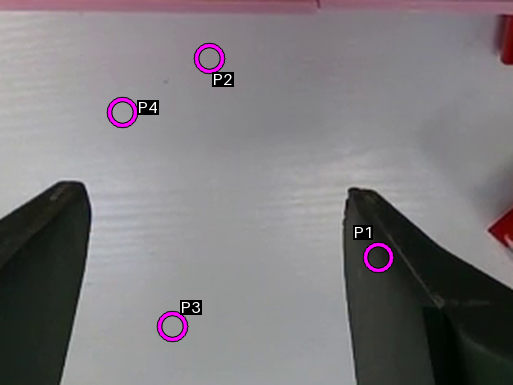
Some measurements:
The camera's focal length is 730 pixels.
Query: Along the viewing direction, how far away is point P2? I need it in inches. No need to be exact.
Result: 12
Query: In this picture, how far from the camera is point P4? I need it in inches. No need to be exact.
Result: 12
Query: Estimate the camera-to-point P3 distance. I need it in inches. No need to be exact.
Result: 14
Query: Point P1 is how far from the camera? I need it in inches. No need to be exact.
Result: 4
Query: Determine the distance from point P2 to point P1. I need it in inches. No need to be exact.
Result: 8
